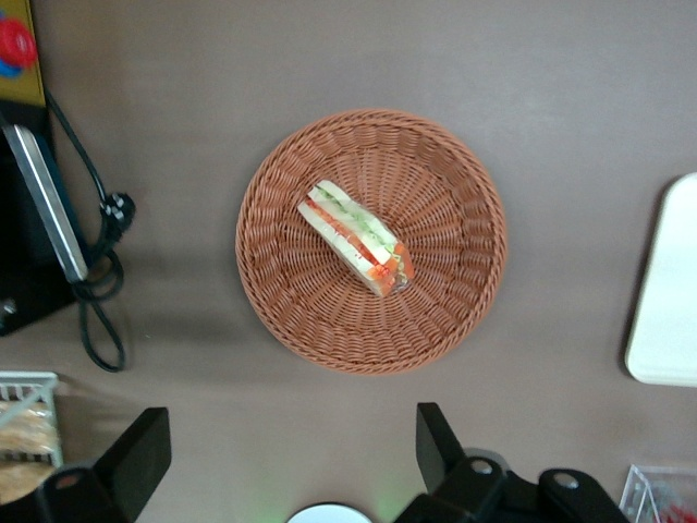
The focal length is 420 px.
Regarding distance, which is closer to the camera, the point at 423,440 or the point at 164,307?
the point at 423,440

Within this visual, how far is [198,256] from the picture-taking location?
517mm

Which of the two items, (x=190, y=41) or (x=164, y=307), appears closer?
(x=190, y=41)

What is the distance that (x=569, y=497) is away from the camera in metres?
0.093

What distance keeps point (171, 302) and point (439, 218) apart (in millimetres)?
346

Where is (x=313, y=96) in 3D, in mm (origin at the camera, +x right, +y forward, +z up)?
(-43, 472, 191)

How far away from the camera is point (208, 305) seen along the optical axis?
532 mm

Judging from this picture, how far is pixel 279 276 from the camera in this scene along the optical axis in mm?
501

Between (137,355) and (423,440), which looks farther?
(137,355)

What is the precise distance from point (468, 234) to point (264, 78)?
0.290 metres

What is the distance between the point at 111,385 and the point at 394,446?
0.390m

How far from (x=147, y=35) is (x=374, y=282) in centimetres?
36.7

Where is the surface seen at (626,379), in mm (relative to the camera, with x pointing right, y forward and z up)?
(362, 552, -148)

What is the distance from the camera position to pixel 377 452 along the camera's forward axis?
0.580 meters

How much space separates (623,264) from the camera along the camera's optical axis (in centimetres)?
51.5

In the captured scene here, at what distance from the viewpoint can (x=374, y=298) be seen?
510 mm

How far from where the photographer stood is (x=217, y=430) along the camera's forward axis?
1.884ft

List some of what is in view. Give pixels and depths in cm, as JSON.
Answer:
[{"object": "basket", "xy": [316, 294], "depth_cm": 51.1}]
